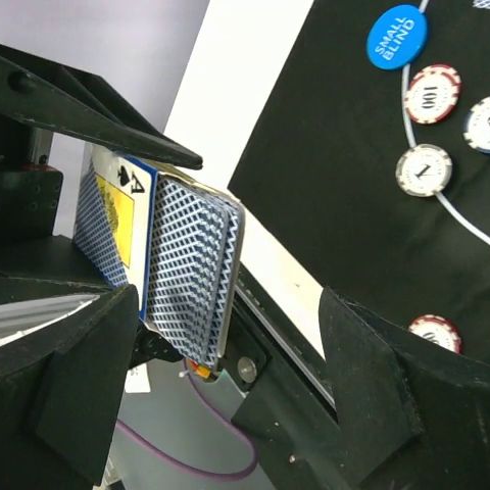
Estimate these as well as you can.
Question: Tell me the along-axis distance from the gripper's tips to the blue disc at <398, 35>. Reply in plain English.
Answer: The forward offset of the blue disc at <398, 35> from the gripper's fingertips along the gripper's axis is 26.2 centimeters.

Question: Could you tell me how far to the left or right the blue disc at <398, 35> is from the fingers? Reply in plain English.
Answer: Taken left-right from the claw, the blue disc at <398, 35> is located 13.7 centimeters right.

